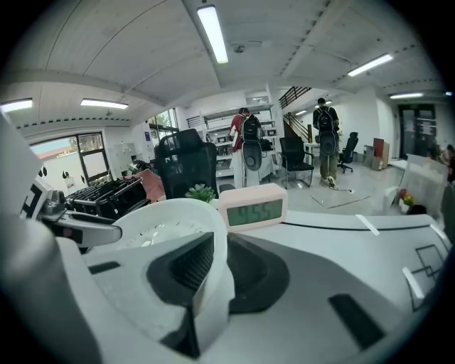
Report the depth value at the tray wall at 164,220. 0.17 meters or so.
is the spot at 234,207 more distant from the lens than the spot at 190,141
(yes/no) No.
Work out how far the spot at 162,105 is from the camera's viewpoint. Approximately 2.77 meters.
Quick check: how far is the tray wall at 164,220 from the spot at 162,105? I get 4.04 meters.
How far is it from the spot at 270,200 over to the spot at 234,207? ~0.07 meters
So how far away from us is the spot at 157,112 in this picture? 3.00 meters or so.
